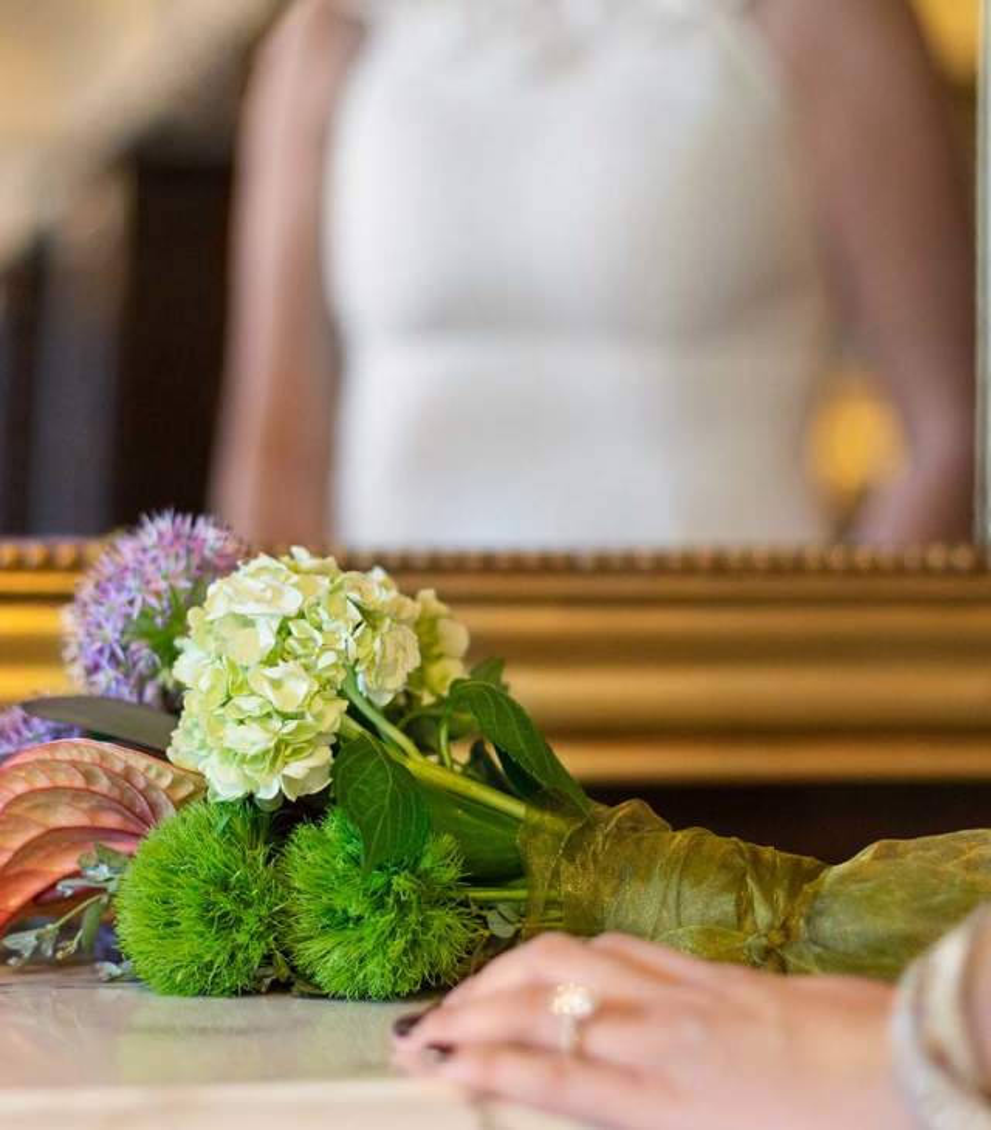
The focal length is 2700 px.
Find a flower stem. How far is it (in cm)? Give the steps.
Location: (426, 765)
Opposite edges: (344, 691), (522, 821)
Span in the image = √((522 - 344)² + (821 - 691)²) = 220 px
Real span ≈ 7.8 cm
Distance from the camera = focal length × real span / span in the image = 2700 × 7.8 / 220 = 95.7 cm
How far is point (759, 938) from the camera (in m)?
0.903
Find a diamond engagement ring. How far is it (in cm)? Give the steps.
Location: (572, 1013)
Opposite edges: (567, 1054), (573, 982)
Span in the image = √((573 - 567)² + (1054 - 982)²) = 72 px
Real span ≈ 2.2 cm
Distance from the camera = focal length × real span / span in the image = 2700 × 2.2 / 72 = 82.5 cm
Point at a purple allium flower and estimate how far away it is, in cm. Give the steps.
Location: (144, 606)
Opposite edges: (89, 692), (198, 517)
Span in the image = √((198 - 89)² + (692 - 517)²) = 206 px
Real span ≈ 8.0 cm
Distance from the camera = focal length × real span / span in the image = 2700 × 8.0 / 206 = 104.9 cm
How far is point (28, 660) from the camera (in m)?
1.319
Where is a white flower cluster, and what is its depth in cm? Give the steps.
Location: (299, 667)
Opposite edges: (169, 748), (432, 593)
Span in the image = √((432 - 169)² + (748 - 593)²) = 305 px
Real span ≈ 10.6 cm
Distance from the camera = focal length × real span / span in the image = 2700 × 10.6 / 305 = 93.8 cm
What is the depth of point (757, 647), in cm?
136.4
